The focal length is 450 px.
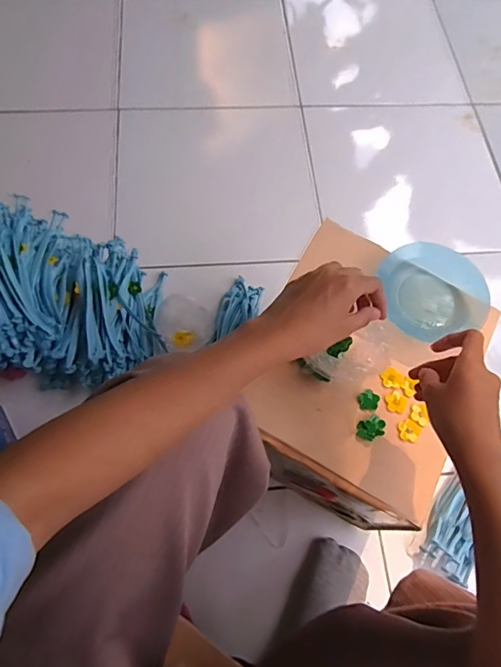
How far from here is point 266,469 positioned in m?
0.414

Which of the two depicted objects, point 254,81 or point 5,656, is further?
point 254,81

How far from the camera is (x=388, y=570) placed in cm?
63.4

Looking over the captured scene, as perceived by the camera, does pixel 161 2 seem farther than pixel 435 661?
Yes

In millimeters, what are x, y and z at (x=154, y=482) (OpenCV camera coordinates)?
(-72, 112, 339)

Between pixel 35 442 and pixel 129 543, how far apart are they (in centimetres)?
11.8

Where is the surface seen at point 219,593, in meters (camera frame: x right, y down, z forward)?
(-0.043, 0.357, 0.619)

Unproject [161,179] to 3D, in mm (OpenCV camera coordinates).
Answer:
(-173, -302, 883)

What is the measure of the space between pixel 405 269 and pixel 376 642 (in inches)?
14.86

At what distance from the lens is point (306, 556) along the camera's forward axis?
633 mm

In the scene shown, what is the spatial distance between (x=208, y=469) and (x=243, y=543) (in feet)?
1.106

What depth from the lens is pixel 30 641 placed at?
0.338 metres

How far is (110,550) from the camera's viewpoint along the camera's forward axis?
1.106ft

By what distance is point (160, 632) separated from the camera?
394 millimetres

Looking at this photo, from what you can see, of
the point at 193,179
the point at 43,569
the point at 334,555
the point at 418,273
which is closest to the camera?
the point at 43,569

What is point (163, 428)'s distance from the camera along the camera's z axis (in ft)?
0.997

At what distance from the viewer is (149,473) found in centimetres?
33.7

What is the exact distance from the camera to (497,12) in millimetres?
1067

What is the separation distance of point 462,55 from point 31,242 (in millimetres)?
1042

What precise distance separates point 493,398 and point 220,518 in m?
0.265

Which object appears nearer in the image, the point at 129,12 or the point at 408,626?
the point at 408,626

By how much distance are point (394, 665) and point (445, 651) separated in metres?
0.042

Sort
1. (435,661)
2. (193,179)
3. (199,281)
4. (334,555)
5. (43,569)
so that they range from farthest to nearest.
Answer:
(193,179) → (199,281) → (334,555) → (43,569) → (435,661)
